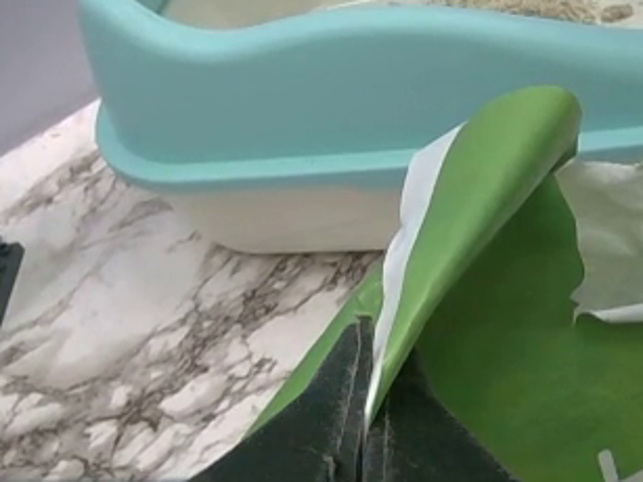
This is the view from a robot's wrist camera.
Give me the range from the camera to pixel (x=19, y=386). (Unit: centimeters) approximately 52.2 centimeters
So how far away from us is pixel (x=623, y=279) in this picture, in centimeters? approximately 19.2 centimeters
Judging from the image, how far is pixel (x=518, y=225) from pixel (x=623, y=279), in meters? approximately 0.058 meters
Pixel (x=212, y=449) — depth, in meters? approximately 0.445 meters
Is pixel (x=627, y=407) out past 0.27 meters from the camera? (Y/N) N
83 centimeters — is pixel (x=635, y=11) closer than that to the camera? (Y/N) Y
